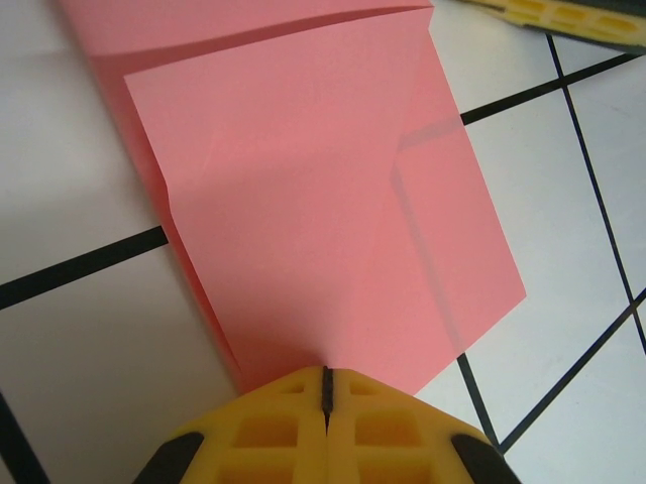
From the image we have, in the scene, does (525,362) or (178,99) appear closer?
(178,99)

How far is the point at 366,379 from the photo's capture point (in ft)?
0.278

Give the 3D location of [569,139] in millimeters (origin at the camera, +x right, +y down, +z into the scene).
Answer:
(99, -42, 158)

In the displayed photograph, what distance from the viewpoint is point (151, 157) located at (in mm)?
82

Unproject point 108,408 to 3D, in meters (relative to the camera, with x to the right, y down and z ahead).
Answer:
(-0.040, 0.031, 0.075)

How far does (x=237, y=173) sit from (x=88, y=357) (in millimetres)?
47

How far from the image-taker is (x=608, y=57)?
0.177 metres

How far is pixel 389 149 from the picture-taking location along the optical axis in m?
0.111

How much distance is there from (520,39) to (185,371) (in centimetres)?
15.8

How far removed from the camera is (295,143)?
9.5 cm

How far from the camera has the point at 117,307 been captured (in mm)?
77

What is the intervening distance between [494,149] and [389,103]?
0.151ft

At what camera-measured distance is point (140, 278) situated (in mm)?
80

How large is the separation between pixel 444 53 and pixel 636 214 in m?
0.125

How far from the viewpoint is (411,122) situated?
118 millimetres

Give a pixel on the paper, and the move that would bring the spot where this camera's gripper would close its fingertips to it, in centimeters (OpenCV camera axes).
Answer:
[323, 202], offset (-0.1, -4.5, 0.5)

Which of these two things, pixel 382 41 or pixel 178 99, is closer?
pixel 178 99

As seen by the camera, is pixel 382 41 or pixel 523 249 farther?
pixel 523 249
